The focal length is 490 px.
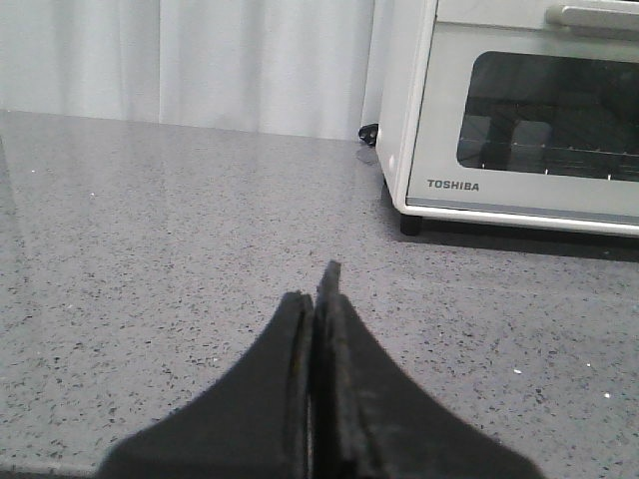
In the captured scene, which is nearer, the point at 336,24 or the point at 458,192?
the point at 458,192

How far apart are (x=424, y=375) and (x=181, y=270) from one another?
177 mm

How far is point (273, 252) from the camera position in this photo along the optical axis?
14.83 inches

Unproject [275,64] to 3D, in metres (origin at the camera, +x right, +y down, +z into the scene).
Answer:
(-0.068, -0.229, 0.735)

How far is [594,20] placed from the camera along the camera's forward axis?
31.6cm

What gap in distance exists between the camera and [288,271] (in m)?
0.349

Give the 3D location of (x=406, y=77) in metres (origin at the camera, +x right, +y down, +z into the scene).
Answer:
(0.069, -0.112, 0.392)

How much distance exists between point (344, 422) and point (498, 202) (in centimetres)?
35.7

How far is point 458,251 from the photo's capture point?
40.5 cm

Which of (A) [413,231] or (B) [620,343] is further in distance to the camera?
(A) [413,231]

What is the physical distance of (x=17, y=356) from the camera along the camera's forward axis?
0.244 m

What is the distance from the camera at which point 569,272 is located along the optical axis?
386mm

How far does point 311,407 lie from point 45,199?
0.426 m

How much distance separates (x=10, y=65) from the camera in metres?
0.742

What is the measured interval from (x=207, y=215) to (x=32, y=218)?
138 millimetres

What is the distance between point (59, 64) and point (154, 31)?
15.7 centimetres

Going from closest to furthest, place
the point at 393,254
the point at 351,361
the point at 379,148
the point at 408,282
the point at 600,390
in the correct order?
the point at 351,361, the point at 600,390, the point at 408,282, the point at 393,254, the point at 379,148

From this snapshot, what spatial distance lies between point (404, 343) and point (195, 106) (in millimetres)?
590

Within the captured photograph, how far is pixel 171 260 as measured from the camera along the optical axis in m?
0.351

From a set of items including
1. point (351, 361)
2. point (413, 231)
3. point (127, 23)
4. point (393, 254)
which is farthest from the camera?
point (127, 23)

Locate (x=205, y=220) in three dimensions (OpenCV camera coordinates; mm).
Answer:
(-100, 2, 427)

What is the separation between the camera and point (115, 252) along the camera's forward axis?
355 mm

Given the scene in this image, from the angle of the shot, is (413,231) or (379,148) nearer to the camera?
(413,231)
